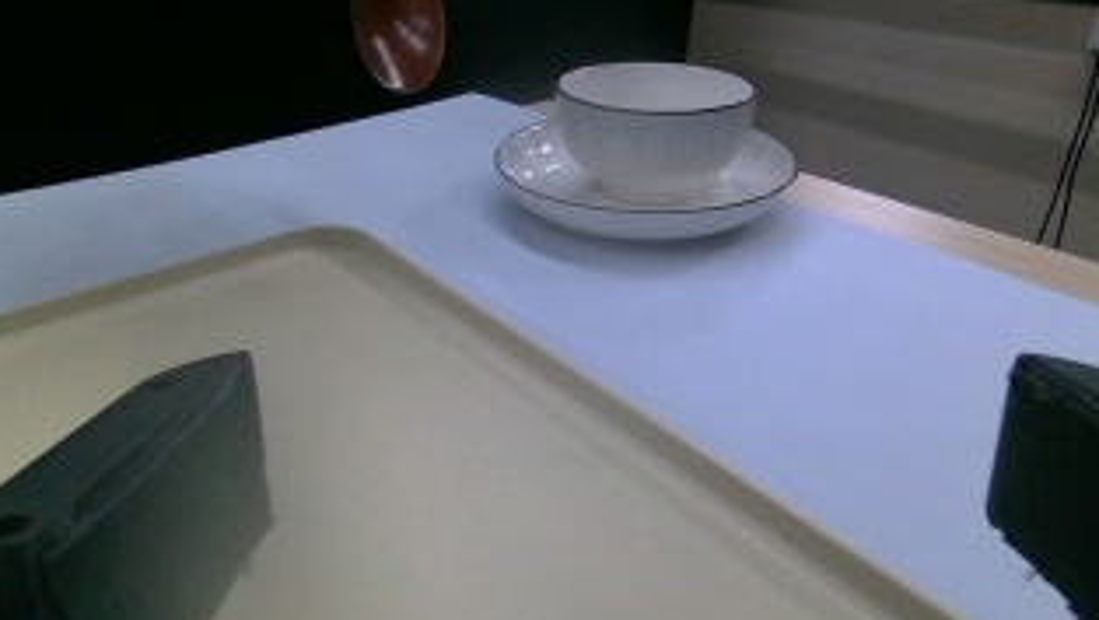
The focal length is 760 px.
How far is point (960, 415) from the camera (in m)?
0.292
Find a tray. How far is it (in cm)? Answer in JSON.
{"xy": [526, 583], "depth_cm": 22.4}
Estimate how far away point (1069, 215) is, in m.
1.287
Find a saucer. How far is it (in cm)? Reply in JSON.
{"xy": [701, 215], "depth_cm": 39.2}
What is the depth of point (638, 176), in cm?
42.0
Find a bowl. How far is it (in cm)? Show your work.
Pixel: (656, 117)
Opposite edges: (565, 134), (747, 134)
Size in the image = 747 - 565 = 182 px
Physical size ~ 10.0 cm
Depth = focal length * physical size / size in the image = 760 * 10.0 / 182 = 41.8 cm
